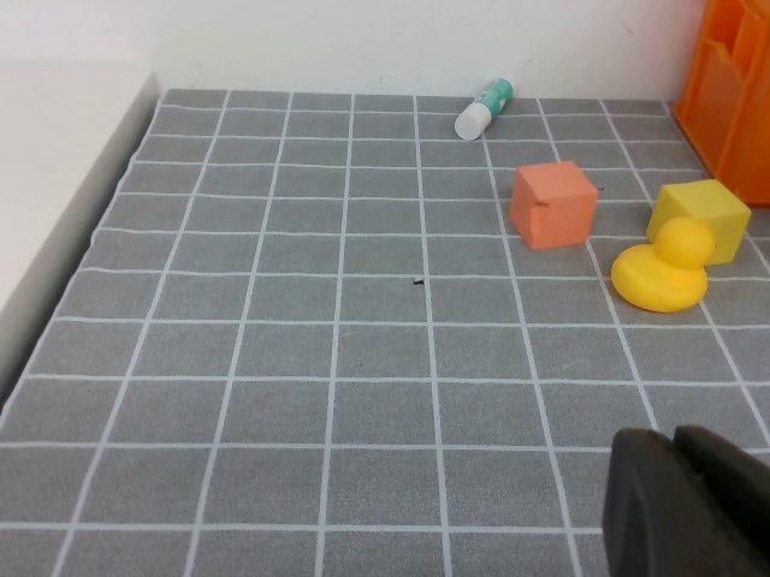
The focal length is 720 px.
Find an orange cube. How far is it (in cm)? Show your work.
Location: (555, 197)
Edge pixels: (511, 209), (597, 200)
Size in pixels = sqrt((597 - 511)^2 + (209 - 200)^2) = 86 px
Real size: about 5.2 cm
Distance = focal length * real size / size in pixels = 720 * 5.2 / 86 = 43.5 cm
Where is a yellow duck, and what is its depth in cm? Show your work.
Location: (662, 277)
Edge pixels: (627, 299), (714, 240)
Size in pixels = sqrt((714 - 627)^2 + (299 - 240)^2) = 105 px
Real size: about 5.2 cm
Distance = focal length * real size / size in pixels = 720 * 5.2 / 105 = 35.7 cm
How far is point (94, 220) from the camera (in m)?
0.450
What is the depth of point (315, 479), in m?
0.305
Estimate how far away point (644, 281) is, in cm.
38.3
